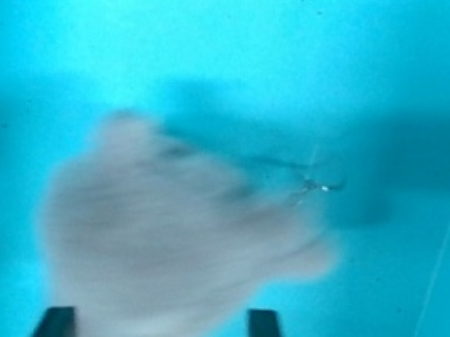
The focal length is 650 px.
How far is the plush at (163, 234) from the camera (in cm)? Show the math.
Real span ≈ 10.2 cm
Endpoints: (103, 123), (215, 329)
Apparent span = √((215 − 103)² + (329 − 123)²) = 234 px
Depth = focal length × real span / apparent span = 650 × 10.2 / 234 = 28.3 cm
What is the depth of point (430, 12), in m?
0.263
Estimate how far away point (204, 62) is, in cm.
27.9
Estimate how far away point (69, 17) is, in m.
0.277
